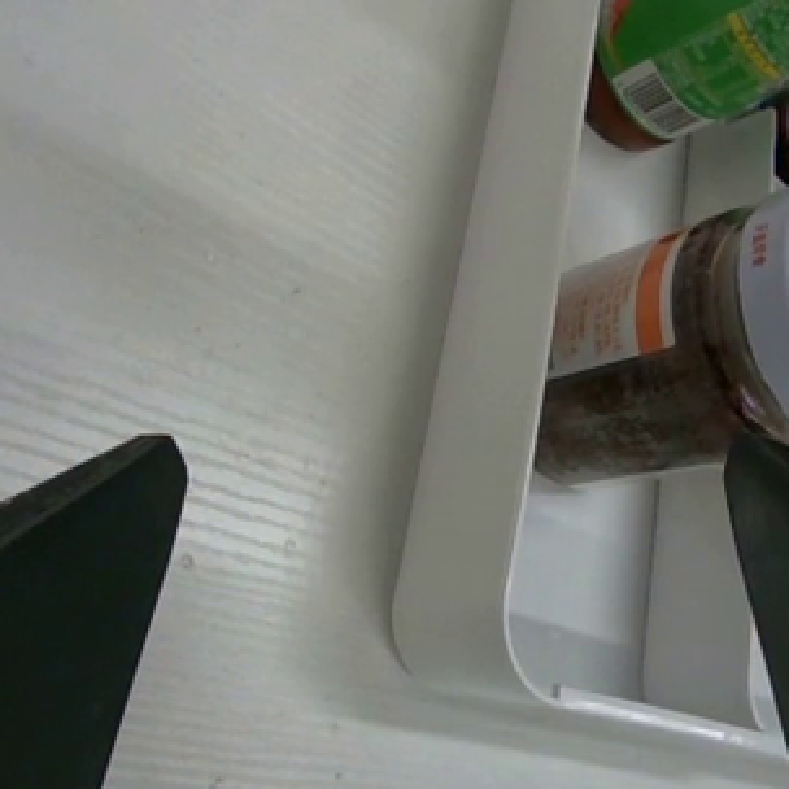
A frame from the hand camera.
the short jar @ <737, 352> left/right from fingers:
6.0 centimeters to the right
